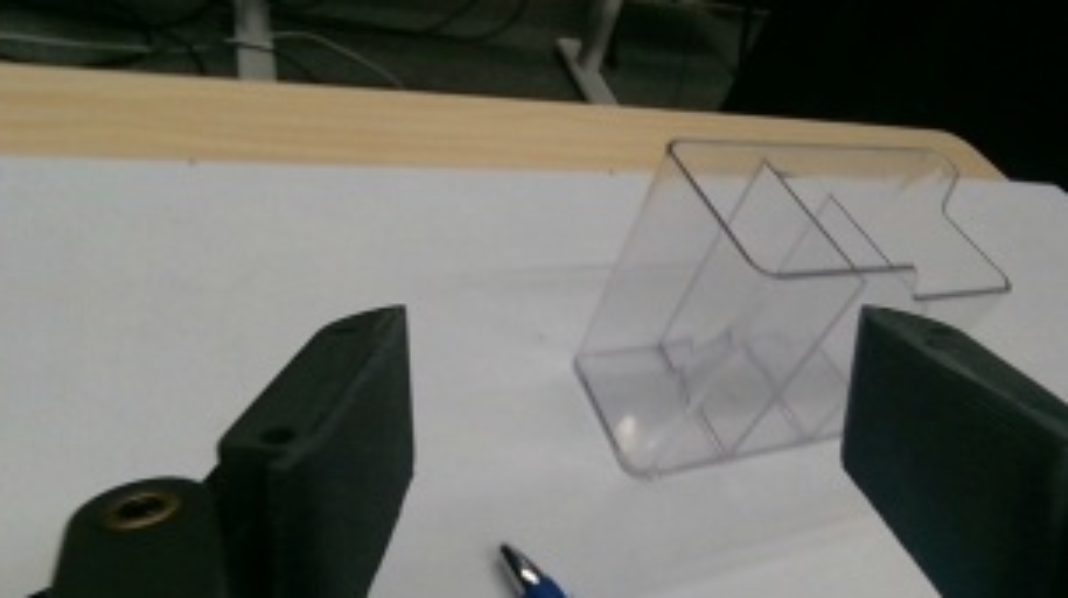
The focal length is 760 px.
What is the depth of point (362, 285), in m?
0.296
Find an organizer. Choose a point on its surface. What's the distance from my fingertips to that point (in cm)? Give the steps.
Where the fingertips would meet: at (646, 404), depth ≈ 11.4 cm
Organizer: at (789, 236), depth ≈ 25.7 cm
Ahead = object depth − fingertip depth = 25.7 − 11.4 = 14.3 cm
Right of the fingertips ≈ 6.1 cm
Down from the fingertips ≈ -4.7 cm
Straight-line distance = √(ahead² + right² + down²) = √(14.3² + 6.1² + (-4.7)²) = 16.2 cm
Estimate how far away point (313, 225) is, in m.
0.311
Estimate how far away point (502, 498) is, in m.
0.251
